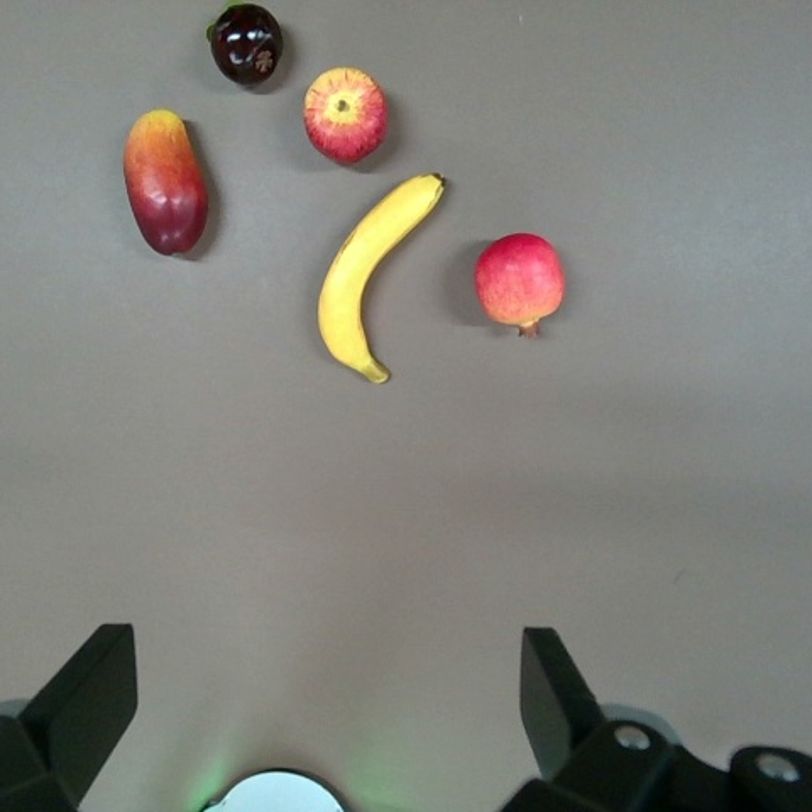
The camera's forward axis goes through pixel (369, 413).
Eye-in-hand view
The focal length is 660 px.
With axes x right, y up, z backward, give the vector in centimeters that goes from the camera to the apple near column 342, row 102.
-2.1, 25.0, -52.5
how far is the banana from the camera along each axis (x right, y up, z backward)? give three numbers in centimeters.
2.7, 17.3, -56.5
